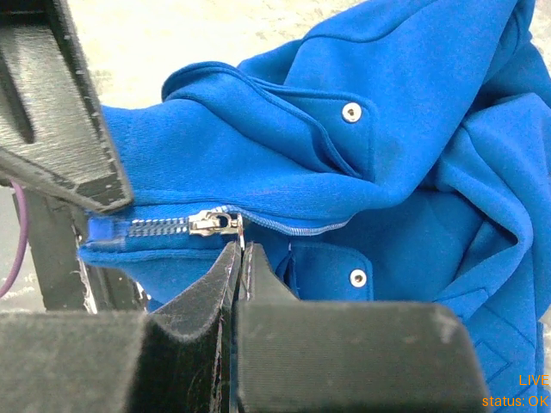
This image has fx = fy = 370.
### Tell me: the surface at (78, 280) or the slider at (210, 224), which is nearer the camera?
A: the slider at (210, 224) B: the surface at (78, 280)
A

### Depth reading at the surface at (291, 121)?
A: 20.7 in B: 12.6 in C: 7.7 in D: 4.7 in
C

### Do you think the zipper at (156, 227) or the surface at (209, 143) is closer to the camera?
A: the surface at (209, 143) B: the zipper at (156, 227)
B

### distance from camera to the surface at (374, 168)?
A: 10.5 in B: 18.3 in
A

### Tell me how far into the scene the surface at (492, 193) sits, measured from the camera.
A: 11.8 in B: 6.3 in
A

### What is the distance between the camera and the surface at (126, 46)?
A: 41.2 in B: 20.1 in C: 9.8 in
B

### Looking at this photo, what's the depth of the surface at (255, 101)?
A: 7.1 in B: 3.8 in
A

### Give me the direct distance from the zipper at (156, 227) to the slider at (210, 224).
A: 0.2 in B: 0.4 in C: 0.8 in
C

